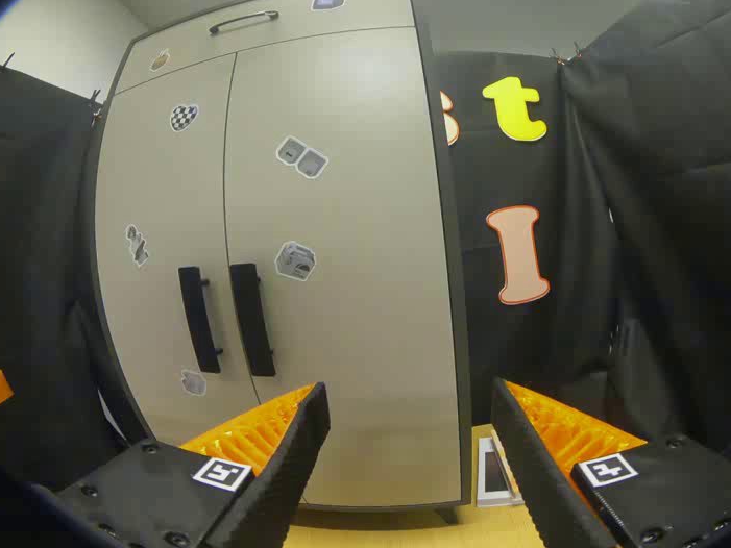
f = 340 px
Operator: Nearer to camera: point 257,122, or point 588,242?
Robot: point 257,122
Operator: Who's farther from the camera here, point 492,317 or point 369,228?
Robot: point 492,317
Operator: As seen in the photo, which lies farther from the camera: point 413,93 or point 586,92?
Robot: point 586,92
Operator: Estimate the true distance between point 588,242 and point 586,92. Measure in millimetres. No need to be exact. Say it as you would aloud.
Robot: five hundred fifty-seven millimetres
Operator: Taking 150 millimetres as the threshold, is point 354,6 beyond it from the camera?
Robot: yes
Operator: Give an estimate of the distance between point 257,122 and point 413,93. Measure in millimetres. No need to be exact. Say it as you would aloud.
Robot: one hundred ninety-five millimetres
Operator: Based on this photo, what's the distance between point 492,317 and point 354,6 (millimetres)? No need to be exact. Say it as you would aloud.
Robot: eight hundred eighty-six millimetres
